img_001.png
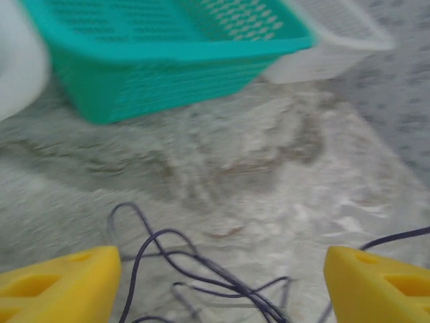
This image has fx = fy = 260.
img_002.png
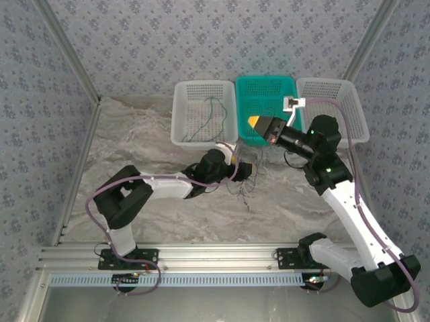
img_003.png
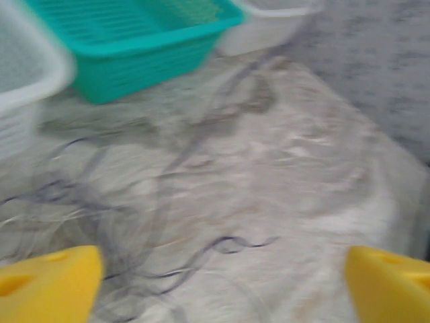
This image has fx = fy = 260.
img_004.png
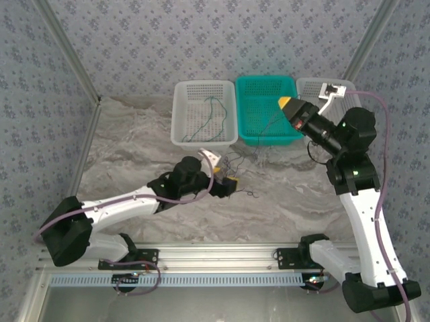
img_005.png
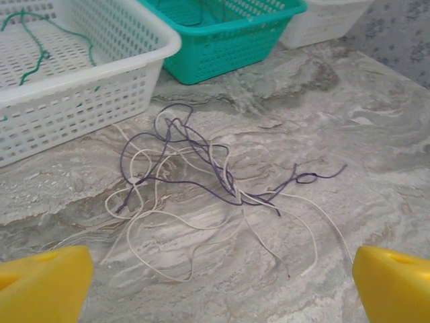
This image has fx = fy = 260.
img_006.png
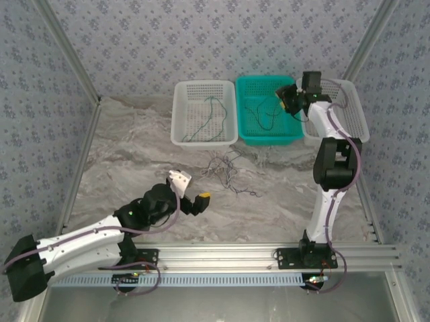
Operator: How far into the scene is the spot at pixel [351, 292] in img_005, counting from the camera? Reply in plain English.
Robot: In camera coordinates, the spot at pixel [351, 292] in img_005 has a depth of 24.5 cm.
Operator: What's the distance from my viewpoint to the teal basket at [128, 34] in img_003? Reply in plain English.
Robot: The teal basket at [128, 34] in img_003 is at a depth of 41.6 cm.
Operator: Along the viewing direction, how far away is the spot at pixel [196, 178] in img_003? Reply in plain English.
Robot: From the lens, the spot at pixel [196, 178] in img_003 is about 31.0 cm away.
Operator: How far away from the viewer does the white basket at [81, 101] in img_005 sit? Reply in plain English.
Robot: The camera's distance to the white basket at [81, 101] in img_005 comes out to 26.0 cm.
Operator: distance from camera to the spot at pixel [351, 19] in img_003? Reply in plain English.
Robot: The spot at pixel [351, 19] in img_003 is at a depth of 52.7 cm.
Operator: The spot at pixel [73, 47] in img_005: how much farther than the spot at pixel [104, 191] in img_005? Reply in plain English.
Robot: The spot at pixel [73, 47] in img_005 is farther from the camera than the spot at pixel [104, 191] in img_005 by 14.8 cm.
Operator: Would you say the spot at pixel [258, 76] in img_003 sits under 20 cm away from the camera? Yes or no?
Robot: No
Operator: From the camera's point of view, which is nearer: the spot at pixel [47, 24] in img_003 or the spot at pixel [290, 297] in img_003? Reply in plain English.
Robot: Between the spot at pixel [47, 24] in img_003 and the spot at pixel [290, 297] in img_003, the one that comes first in depth is the spot at pixel [47, 24] in img_003.
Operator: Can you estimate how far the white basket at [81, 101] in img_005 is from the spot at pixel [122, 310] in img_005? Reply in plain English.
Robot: The distance separating the spot at pixel [122, 310] in img_005 and the white basket at [81, 101] in img_005 is roughly 19.6 cm.
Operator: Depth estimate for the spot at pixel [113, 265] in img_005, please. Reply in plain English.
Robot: The z-distance from the camera to the spot at pixel [113, 265] in img_005 is 23.0 cm.
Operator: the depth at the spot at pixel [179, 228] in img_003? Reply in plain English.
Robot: The estimated depth of the spot at pixel [179, 228] in img_003 from the camera is 26.9 cm.
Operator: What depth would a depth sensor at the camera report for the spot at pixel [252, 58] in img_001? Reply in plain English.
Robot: The estimated depth of the spot at pixel [252, 58] in img_001 from the camera is 23.9 cm.
